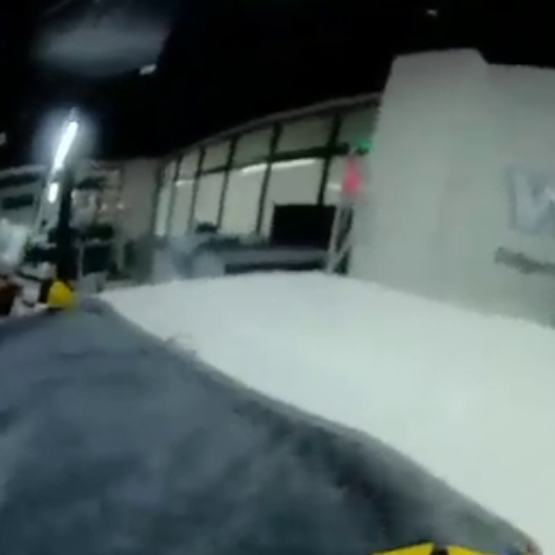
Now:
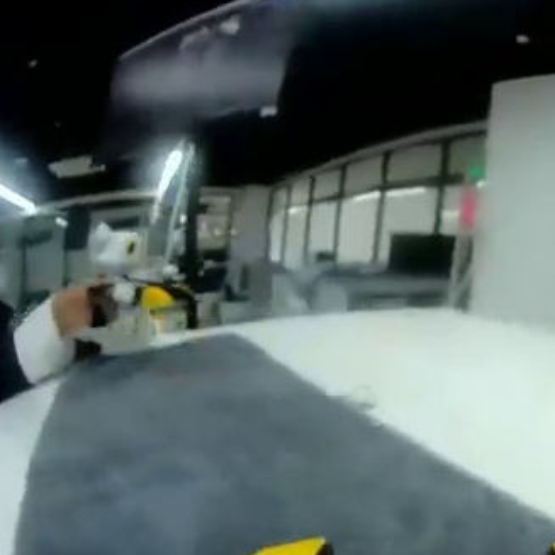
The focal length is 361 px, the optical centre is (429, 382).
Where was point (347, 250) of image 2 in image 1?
[230, 222]
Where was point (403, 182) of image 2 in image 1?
[290, 154]
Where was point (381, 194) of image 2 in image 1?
[267, 166]
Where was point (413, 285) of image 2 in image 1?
[291, 256]
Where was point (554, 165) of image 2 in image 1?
[443, 137]
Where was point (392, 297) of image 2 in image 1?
[270, 267]
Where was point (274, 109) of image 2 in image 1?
[156, 66]
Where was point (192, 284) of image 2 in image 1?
[64, 254]
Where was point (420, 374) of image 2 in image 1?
[266, 325]
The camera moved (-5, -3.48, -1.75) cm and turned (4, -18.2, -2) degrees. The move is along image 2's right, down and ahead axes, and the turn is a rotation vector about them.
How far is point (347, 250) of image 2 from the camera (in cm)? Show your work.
In image 1: (230, 222)
Lens distortion: too large to triangulate
Estimated depth ≈ 477.1 cm
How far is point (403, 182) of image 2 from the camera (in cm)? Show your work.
In image 1: (290, 154)
Lens distortion: too large to triangulate
Estimated depth ≈ 391.2 cm
